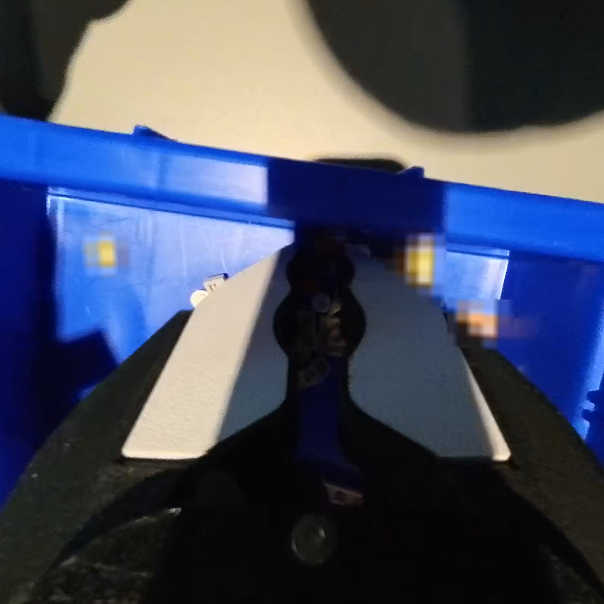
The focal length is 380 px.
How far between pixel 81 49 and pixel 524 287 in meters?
0.186

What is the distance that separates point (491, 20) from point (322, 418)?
169 millimetres

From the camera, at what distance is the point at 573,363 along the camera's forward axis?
11.0 centimetres

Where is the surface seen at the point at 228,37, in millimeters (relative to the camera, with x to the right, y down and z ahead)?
(-27, -99, 136)

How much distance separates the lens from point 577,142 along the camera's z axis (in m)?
0.139

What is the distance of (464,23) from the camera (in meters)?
0.132

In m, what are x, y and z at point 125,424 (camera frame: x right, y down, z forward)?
(-0.031, 0.021, 0.070)

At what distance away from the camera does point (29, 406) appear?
16.2 centimetres

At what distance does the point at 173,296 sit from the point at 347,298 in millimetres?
85

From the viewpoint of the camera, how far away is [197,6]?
0.134 metres

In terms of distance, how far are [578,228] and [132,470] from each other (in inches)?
4.55

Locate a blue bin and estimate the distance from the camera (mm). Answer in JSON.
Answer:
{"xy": [162, 167], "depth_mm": 100}

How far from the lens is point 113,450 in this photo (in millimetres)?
66

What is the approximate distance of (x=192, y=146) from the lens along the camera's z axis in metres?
0.099

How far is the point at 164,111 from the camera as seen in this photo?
14.3 centimetres

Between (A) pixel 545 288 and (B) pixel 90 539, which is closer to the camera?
(B) pixel 90 539
